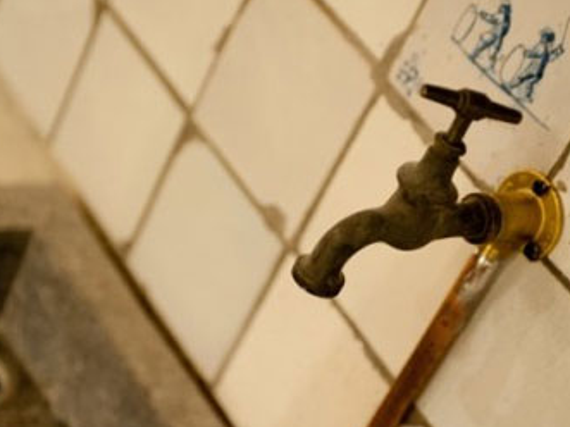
Operator: Find the depth of the copper pipe. Answer in centimetres. Just the number.
Robot: 84.3
Operator: How much farther than the white ceramic tile at (539, 405) is the spot at (90, 73) from the camera (centimetres)? Just the number.
Robot: 31.8
Operator: How distant is the brass faucet at (443, 205) from the copper pipe at (402, 398) (centimetres)? Just the number.
Robot: 17.8
Operator: camera to the brass faucet longer than camera to the spot at (7, 253)? Reply YES or NO.
Robot: NO
Operator: Depth of the cross-shaped tap handle from the viewer (centimetres)? Just the number.
Robot: 70.1
Operator: From where this photo was taken, how far away is the spot at (45, 319) (centimetres)? Just the number.
Robot: 104.7
Operator: Tell me the distance from the camera to the spot at (162, 123). Answer in centimetres. Just the number.
Robot: 102.9
